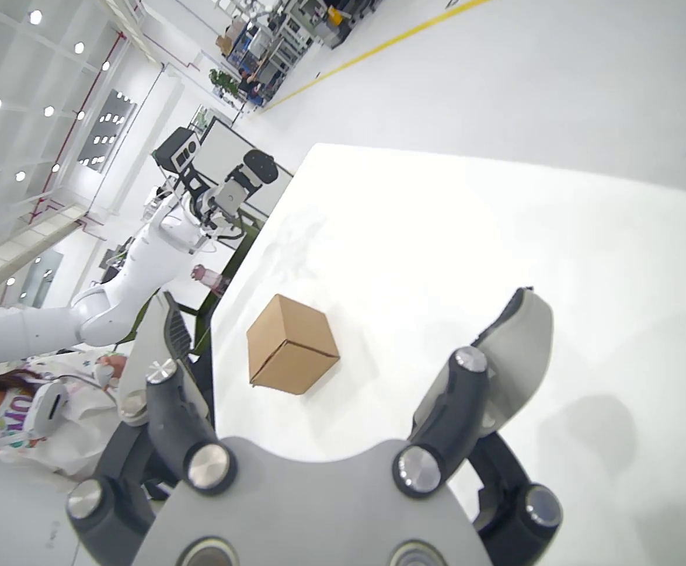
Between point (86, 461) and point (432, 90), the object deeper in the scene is point (432, 90).
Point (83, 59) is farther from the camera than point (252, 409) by 4.06 m.
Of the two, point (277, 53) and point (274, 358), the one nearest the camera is point (274, 358).
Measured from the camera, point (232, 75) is 4.38 m away.
